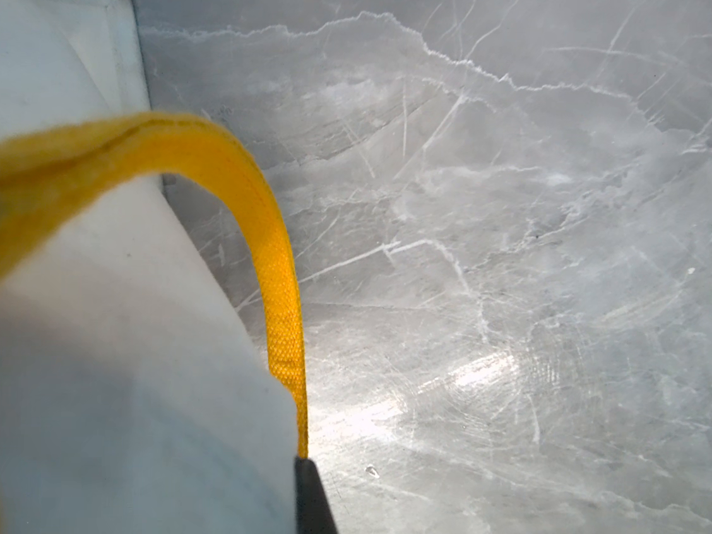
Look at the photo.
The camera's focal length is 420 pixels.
The spot at pixel (228, 48) vs the spot at pixel (697, 505): is the first one farther from the camera?
1. No 2. Yes
Answer:
1. No
What's the distance to the spot at pixel (674, 372) from the camera position?
1. 24.6 cm 2. 15.2 cm 3. 9.4 cm 4. 39.7 cm
Answer:
1. 24.6 cm
dist the spot at pixel (211, 52) to the spot at pixel (268, 55)?
1. 2.9 cm 2. 1.4 cm
Answer:
1. 2.9 cm
Please determine how far apart the spot at pixel (333, 184) and the spot at pixel (674, 372) are.
1. 9.4 cm 2. 19.4 cm
Answer:
2. 19.4 cm
